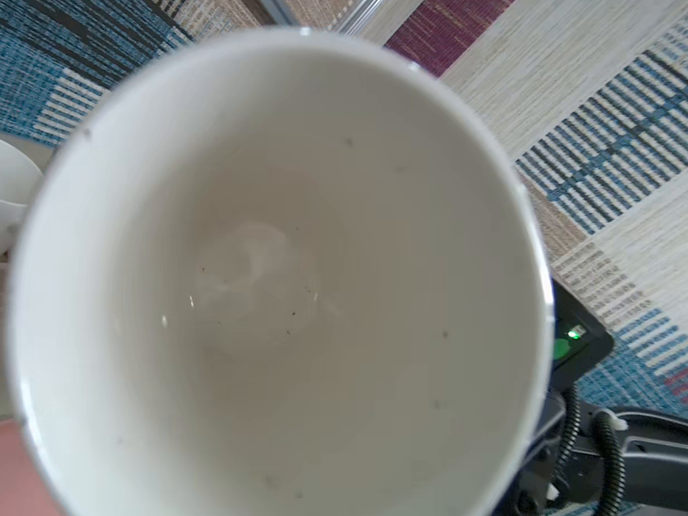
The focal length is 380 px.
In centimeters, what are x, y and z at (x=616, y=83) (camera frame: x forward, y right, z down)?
(69.7, 40.4, -24.9)

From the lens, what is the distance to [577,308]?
25.6cm

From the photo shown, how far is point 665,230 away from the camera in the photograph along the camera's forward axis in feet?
2.203

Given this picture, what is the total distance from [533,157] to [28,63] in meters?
0.791

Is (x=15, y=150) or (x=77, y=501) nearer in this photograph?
(x=77, y=501)

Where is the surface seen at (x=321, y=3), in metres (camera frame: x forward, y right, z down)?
(0.745, -0.050, -0.453)

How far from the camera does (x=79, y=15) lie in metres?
0.457

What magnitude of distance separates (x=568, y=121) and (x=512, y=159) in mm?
90

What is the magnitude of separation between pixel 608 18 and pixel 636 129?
0.171 m

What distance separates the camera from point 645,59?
0.688 meters

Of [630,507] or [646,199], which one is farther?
[646,199]

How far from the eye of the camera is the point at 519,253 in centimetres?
6.9

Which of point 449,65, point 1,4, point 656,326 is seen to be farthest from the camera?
point 449,65

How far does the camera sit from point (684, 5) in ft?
2.224

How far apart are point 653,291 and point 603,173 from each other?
0.180m

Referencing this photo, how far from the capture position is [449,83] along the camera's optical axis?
0.773 meters

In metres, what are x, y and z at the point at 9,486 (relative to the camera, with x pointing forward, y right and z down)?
(0.220, -0.240, 0.155)

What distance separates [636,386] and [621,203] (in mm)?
262

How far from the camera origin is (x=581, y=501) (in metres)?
0.302

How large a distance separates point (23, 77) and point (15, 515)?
1.685 ft

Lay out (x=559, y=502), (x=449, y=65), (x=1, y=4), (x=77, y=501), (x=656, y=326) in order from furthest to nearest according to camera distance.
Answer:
1. (x=449, y=65)
2. (x=656, y=326)
3. (x=1, y=4)
4. (x=559, y=502)
5. (x=77, y=501)

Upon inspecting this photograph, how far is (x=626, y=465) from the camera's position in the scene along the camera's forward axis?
319mm

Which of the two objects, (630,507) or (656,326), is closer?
(630,507)
